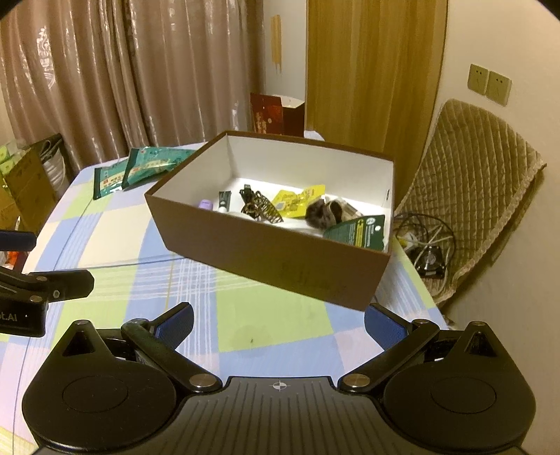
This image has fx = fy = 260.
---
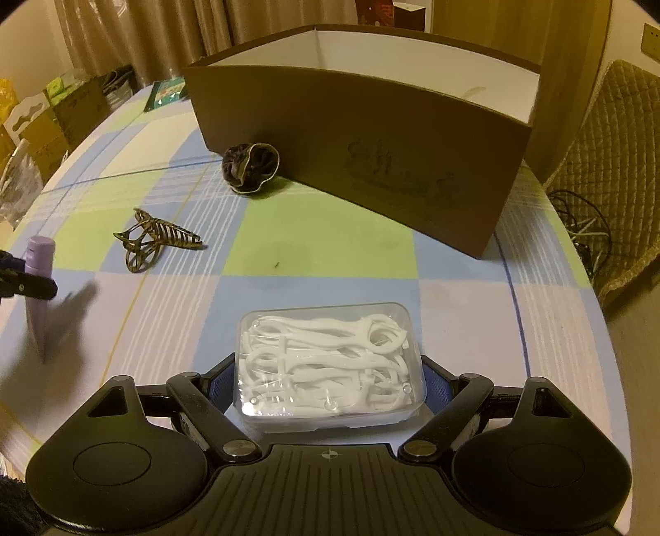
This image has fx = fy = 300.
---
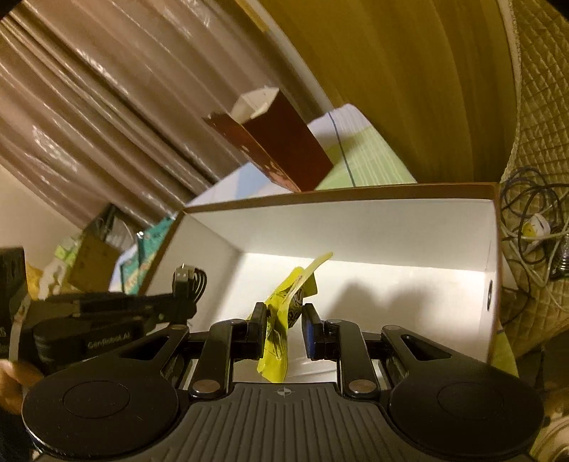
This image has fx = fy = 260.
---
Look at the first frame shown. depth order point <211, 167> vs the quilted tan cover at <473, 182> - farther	quilted tan cover at <473, 182>
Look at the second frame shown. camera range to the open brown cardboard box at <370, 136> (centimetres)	19.0
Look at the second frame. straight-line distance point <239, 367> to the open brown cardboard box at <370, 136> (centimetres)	16.7
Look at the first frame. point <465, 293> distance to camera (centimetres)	71.8
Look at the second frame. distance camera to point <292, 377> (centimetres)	11.2
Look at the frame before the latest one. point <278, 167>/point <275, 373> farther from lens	point <278, 167>
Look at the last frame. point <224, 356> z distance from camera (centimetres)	6.9
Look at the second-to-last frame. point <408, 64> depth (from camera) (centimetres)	32.0
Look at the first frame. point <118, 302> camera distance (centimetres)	33.0
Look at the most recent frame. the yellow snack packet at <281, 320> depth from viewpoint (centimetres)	11.8
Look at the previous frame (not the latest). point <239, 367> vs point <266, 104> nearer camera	point <239, 367>
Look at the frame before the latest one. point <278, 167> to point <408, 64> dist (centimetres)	25.1
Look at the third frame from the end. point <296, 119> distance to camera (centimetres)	52.6
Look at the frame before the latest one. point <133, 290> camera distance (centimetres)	22.4
